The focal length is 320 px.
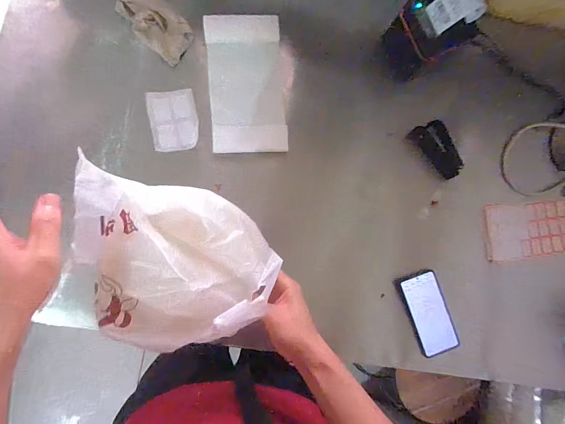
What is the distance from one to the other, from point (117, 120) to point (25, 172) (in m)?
0.197

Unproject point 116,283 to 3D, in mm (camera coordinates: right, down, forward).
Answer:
(-173, 75, 338)

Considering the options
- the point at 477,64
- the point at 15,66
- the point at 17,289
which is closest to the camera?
the point at 17,289

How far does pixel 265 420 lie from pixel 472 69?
2.814 ft

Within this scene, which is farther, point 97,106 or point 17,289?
point 97,106

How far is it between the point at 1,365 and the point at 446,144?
0.740m

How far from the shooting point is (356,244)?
2.244ft

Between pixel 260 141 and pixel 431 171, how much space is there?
35.7cm

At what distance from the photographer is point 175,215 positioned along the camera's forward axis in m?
0.349

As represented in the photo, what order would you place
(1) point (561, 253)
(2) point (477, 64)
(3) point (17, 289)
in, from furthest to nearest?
1. (2) point (477, 64)
2. (1) point (561, 253)
3. (3) point (17, 289)

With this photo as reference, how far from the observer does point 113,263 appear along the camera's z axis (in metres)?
0.336

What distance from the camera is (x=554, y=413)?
29.56 inches

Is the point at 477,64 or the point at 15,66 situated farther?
the point at 477,64

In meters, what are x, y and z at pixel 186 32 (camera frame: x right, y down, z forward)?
(-0.186, -0.350, 0.629)

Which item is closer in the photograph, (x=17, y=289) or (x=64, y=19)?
(x=17, y=289)

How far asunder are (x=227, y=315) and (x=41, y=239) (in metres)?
0.185

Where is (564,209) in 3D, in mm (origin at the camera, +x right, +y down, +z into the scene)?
(604, -5, 692)

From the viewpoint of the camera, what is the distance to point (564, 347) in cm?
70.2

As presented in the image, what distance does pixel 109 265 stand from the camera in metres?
0.337

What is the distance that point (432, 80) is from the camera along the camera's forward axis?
63.9cm

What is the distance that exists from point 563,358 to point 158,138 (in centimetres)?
97.4

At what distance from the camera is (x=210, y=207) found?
365 mm

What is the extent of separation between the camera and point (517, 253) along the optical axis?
0.694 m
